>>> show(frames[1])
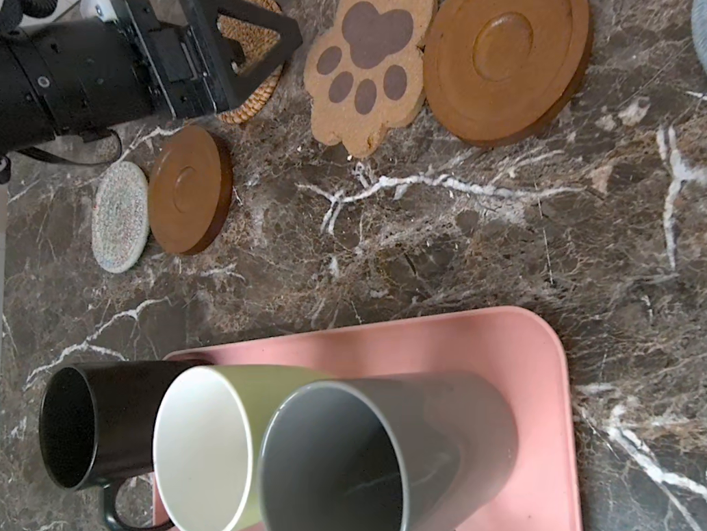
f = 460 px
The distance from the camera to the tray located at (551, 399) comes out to 23.3 cm.
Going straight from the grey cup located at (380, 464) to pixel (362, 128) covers 21.8 cm.
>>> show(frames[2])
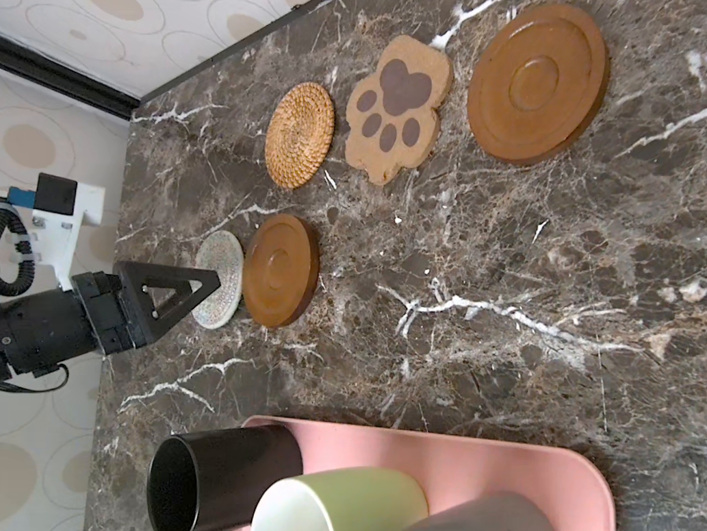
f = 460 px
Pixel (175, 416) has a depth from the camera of 61.8 cm.
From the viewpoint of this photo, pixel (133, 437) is 68.4 cm away.
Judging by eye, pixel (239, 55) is 65.1 cm from the camera.
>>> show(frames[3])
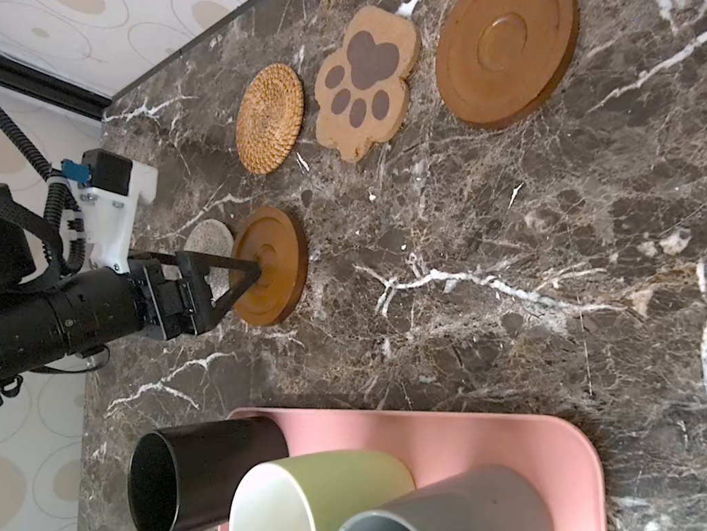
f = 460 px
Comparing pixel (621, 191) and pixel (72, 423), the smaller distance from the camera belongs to pixel (621, 191).
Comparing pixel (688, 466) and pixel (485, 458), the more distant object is pixel (485, 458).
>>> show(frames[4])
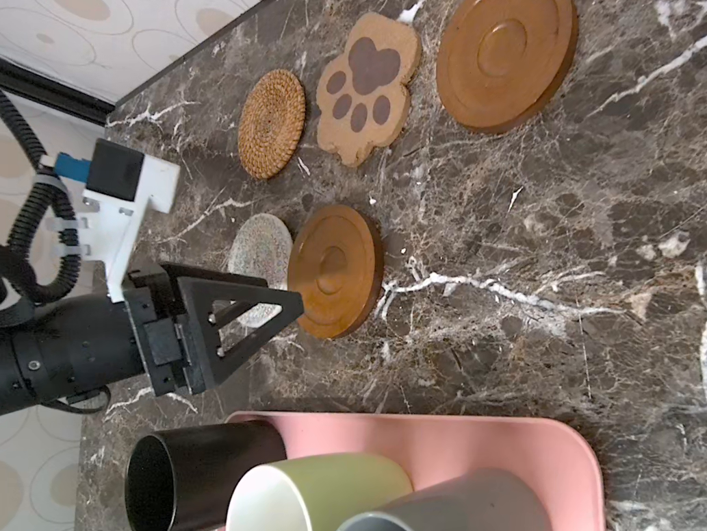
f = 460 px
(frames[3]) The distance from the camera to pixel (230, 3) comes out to 64.6 cm.
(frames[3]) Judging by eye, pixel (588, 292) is 25.9 cm from the camera.
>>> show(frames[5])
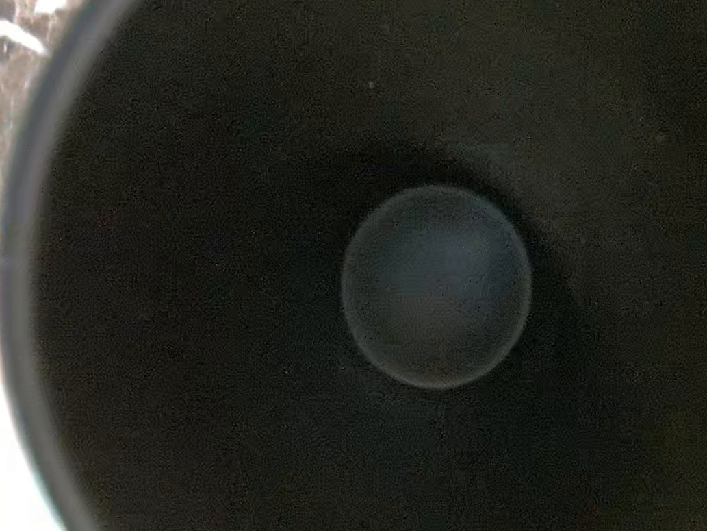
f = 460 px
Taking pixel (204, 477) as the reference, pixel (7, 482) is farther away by 16.9 cm.
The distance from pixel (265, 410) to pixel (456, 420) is 5.5 cm.
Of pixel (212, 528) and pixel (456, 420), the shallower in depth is pixel (212, 528).
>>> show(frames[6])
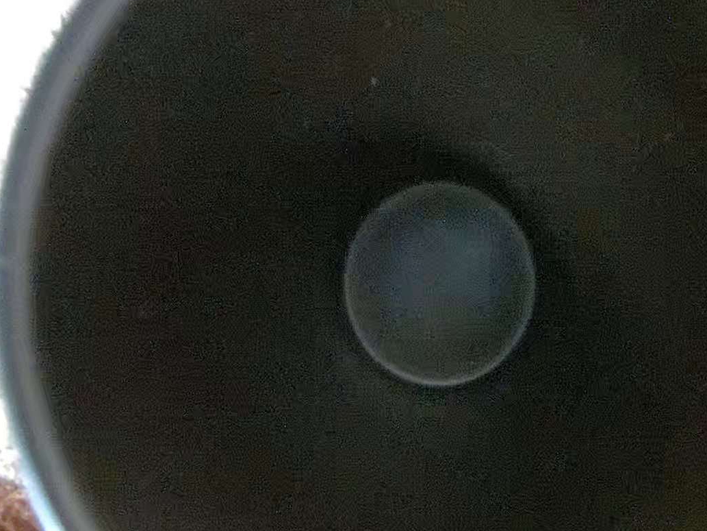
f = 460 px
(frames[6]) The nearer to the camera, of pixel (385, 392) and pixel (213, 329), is pixel (213, 329).
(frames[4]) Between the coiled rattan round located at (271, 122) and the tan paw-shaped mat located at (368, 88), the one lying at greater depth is the coiled rattan round.
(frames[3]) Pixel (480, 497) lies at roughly 23.0 cm from the camera.
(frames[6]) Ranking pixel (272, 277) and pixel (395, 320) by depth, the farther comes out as pixel (395, 320).
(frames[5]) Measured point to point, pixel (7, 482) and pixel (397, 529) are 22.6 cm apart.
